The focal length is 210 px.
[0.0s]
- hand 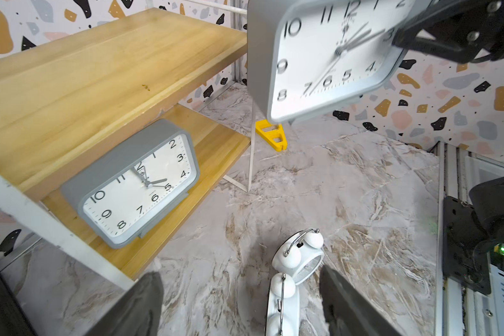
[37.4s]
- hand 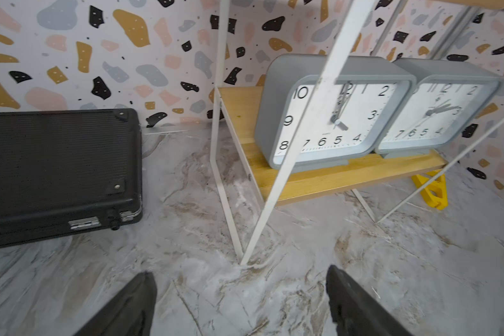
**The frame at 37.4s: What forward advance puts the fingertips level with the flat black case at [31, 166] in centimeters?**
20.0 cm.

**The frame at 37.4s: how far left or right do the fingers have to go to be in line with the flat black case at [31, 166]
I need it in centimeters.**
Left by 29.1 cm.

